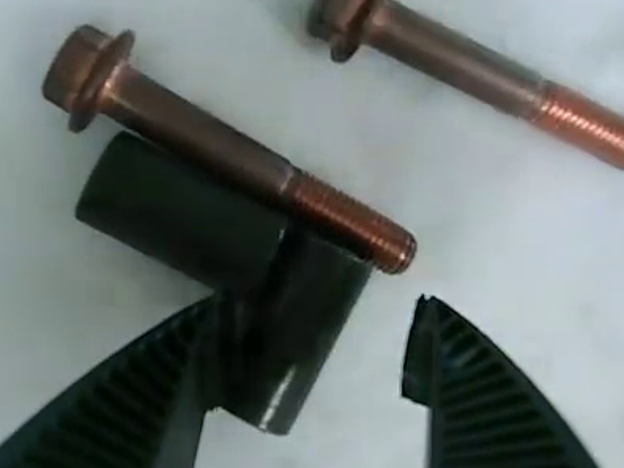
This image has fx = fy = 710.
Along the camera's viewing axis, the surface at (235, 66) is 14.4 centimeters out.
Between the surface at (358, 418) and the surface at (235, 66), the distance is 7.7 centimeters.
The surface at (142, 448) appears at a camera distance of 9.3 centimeters.
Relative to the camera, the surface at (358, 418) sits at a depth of 15.1 centimeters.
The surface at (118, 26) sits 13.9 centimeters from the camera.
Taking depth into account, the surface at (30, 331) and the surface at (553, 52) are 12.5 centimeters apart.
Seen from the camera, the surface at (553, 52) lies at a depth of 15.9 centimeters.
